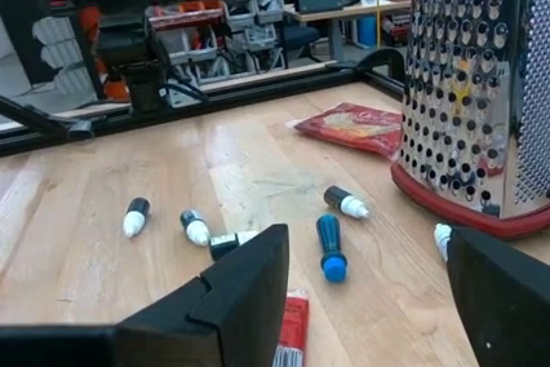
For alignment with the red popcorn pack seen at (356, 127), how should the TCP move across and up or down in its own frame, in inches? Right: 1.1in and down: 3.3in
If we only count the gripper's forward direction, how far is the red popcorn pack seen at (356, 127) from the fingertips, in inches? 16.6in
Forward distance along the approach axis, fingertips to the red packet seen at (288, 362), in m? 0.087m
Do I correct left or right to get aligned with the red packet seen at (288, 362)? Left
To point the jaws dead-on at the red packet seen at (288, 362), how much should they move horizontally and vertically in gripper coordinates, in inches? Left: 1.3in and down: 5.2in
